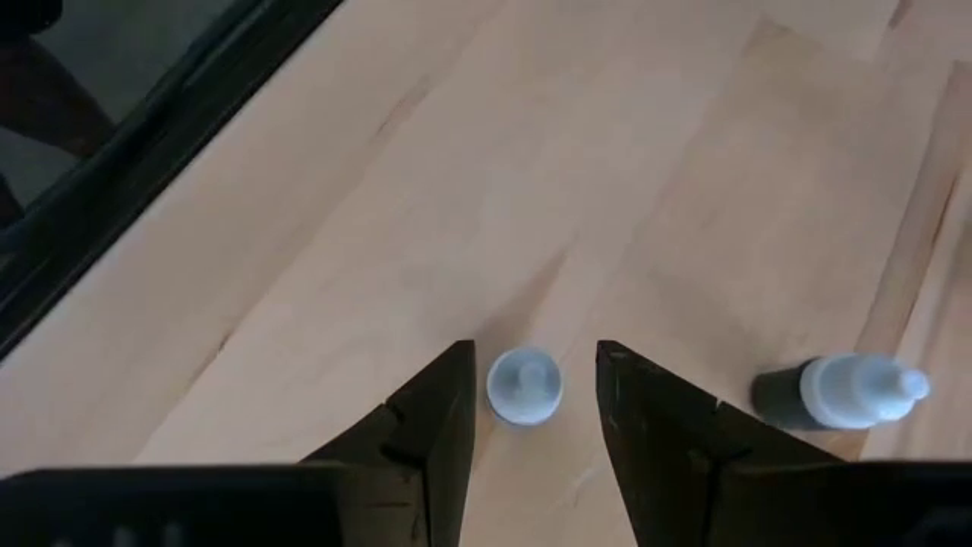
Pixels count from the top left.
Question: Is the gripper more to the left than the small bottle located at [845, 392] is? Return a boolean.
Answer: True

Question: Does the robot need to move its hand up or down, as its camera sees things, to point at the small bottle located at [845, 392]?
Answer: Down

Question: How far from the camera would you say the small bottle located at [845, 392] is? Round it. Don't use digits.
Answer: Eleven centimetres

